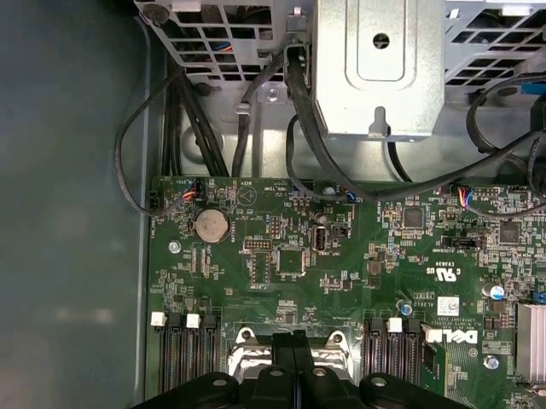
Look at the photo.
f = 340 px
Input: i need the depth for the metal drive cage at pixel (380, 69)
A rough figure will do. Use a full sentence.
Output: The metal drive cage at pixel (380, 69) appears at a camera distance of 13 cm.
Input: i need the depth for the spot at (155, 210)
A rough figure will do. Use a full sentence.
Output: The spot at (155, 210) appears at a camera distance of 20 cm.
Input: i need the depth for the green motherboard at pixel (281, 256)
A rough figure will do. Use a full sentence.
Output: The green motherboard at pixel (281, 256) appears at a camera distance of 21 cm.
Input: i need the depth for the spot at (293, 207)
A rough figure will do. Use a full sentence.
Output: The spot at (293, 207) appears at a camera distance of 21 cm.
